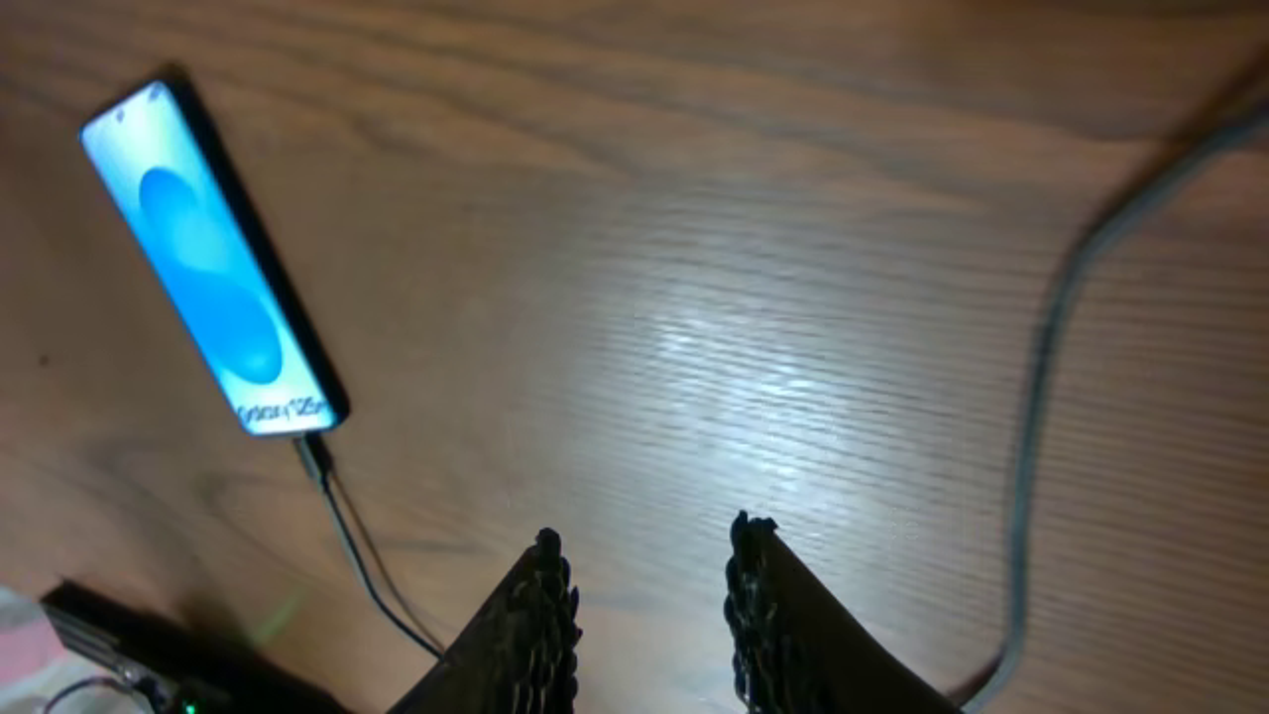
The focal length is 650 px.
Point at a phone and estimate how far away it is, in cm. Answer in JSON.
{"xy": [151, 141], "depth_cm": 25.9}
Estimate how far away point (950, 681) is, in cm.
23.2
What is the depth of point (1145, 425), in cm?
17.3
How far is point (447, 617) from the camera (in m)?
0.34
